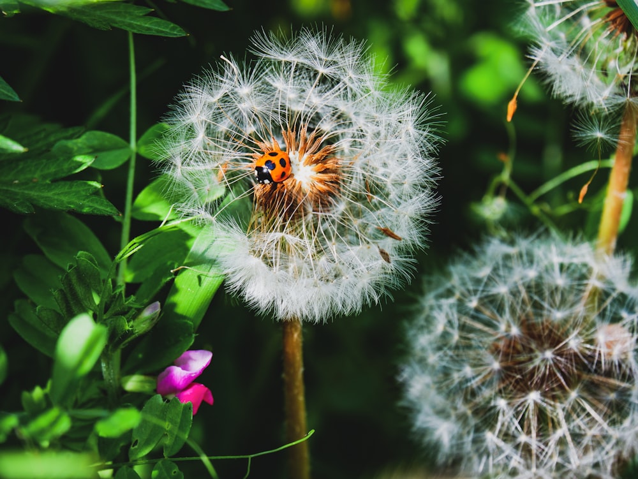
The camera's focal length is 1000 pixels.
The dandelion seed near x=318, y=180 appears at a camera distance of 164 millimeters.
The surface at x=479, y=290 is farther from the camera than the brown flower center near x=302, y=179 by 30 millimeters.
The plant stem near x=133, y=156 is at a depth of 170 millimeters.
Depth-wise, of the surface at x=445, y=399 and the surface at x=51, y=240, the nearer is the surface at x=51, y=240.
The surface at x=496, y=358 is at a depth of 185 millimeters.
